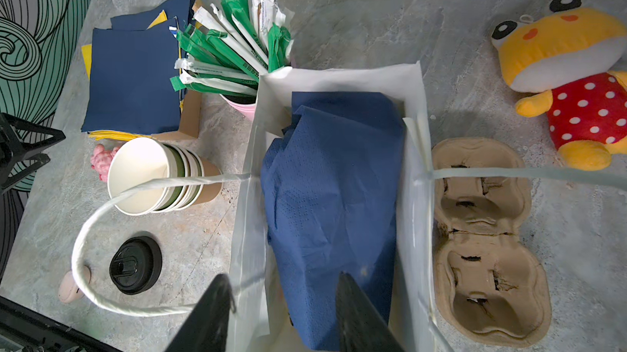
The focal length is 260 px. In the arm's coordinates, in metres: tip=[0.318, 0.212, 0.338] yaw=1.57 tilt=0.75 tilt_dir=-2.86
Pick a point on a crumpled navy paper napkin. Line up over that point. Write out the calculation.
Crumpled navy paper napkin: pixel (333, 194)
Going straight down, the gripper lands at: (311, 250)
Gap right in the picture: about 0.017 m
Gap up in the picture: about 0.035 m
Picture right, in the arm's axes = (cos(yaw), sin(yaw)) = (cos(1.57), sin(1.57)) = (0.001, 1.000)
Picture up, in the arm's axes = (-sin(yaw), cos(yaw)) = (-1.000, 0.001)
Move = gap right * picture right + gap up * picture up = 0.017 * (0.001, 1.000) + 0.035 * (-1.000, 0.001) = (-0.035, 0.017) m
Goal = tip + move = (0.318, 0.212) + (-0.035, 0.017) = (0.283, 0.229) m
Distance to move = sqrt((-0.035)^2 + 0.017^2) = 0.039 m
Lined up to begin with (within 0.02 m)? 0.039 >= 0.02, so no
